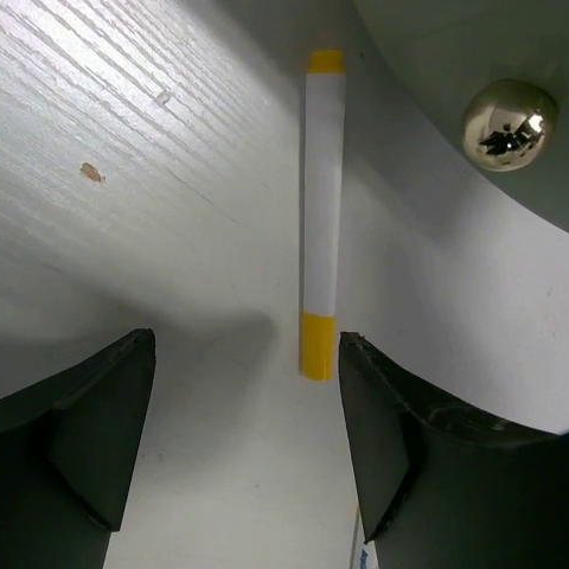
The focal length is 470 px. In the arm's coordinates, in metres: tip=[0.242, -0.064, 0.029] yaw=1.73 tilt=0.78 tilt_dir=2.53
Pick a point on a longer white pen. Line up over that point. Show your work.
Longer white pen: pixel (326, 80)
Spot straight below the gripper: (215, 320)
Gap right in the picture: about 0.038 m
Gap up in the picture: about 0.079 m
Picture right, in the arm's axes = (cos(yaw), sin(yaw)) = (cos(1.73), sin(1.73)) = (-0.159, 0.987)
Picture up, in the arm's axes = (-sin(yaw), cos(yaw)) = (-0.987, -0.159)
Move = gap right * picture right + gap up * picture up = 0.038 * (-0.159, 0.987) + 0.079 * (-0.987, -0.159) = (-0.084, 0.025) m
New position = tip + move = (0.242, -0.064) + (-0.084, 0.025) = (0.158, -0.039) m
Length of the move = sqrt((-0.084)^2 + 0.025^2) = 0.088 m
Lined up already (within 0.02 m)? 0.088 >= 0.02, so no
